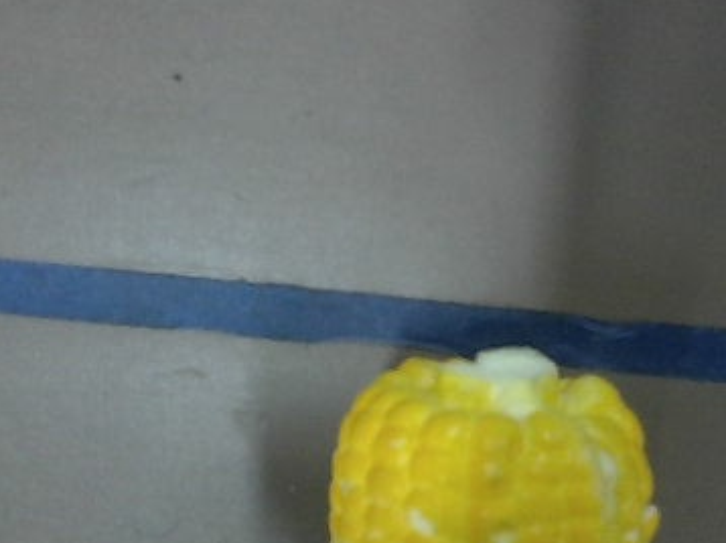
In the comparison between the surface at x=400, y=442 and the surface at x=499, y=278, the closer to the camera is the surface at x=400, y=442.
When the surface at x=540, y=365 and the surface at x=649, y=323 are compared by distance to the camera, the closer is the surface at x=540, y=365.
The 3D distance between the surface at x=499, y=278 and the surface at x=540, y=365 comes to 3.2 centimetres.
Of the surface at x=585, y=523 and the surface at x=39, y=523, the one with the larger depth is the surface at x=39, y=523.
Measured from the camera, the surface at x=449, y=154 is 16.7 centimetres away.
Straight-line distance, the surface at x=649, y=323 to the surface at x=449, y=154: 4.7 centimetres.
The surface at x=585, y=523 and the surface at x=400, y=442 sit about 2.7 centimetres from each other.
